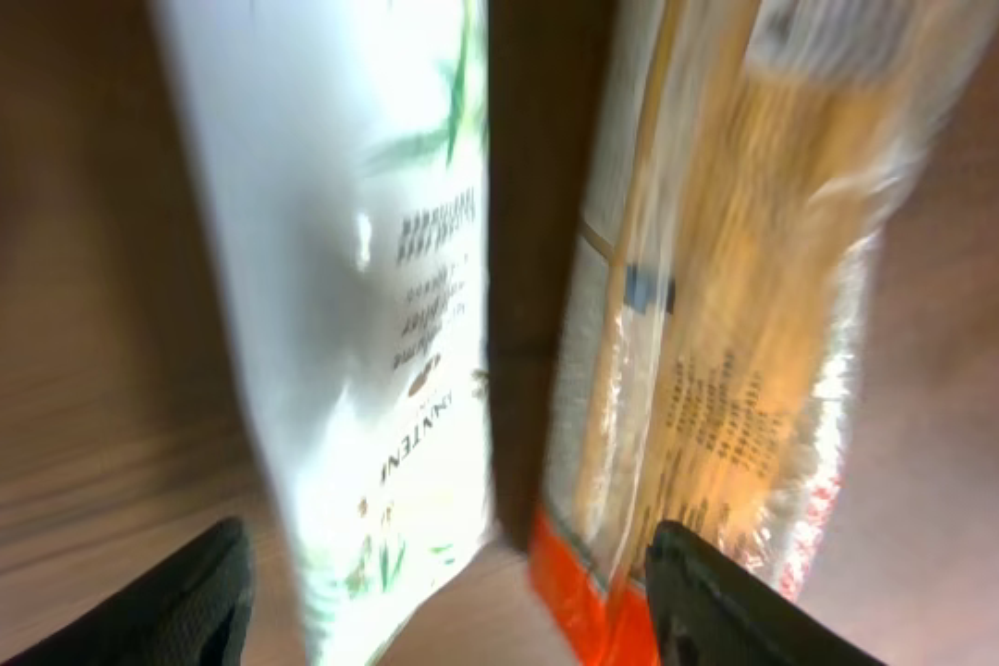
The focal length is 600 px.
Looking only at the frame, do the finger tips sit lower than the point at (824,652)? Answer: No.
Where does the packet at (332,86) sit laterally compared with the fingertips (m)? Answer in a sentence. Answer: Compared with the fingertips, the packet at (332,86) sits off to the side by 0.024 m to the left.
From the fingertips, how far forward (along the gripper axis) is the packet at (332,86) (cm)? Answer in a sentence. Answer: Moving straight along its axis, the tool tip reaches the level of the packet at (332,86) after 6.0 cm.
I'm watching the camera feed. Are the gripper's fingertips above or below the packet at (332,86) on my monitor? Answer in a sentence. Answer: The gripper's fingertips appear below the packet at (332,86) in the picture.
